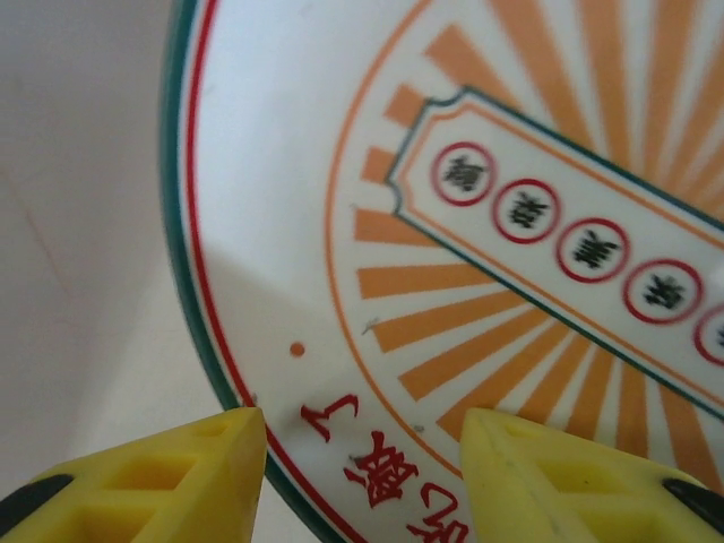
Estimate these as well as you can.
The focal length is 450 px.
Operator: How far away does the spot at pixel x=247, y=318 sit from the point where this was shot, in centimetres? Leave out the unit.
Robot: 9.1
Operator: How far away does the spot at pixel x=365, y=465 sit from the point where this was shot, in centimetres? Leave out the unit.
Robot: 9.4
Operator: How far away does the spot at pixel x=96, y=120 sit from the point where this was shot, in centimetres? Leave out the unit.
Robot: 10.9
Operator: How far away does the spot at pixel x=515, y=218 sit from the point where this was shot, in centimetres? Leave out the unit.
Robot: 7.6
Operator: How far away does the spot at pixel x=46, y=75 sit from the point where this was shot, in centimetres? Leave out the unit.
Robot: 11.1
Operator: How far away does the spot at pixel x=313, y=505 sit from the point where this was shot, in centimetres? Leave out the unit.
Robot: 9.6
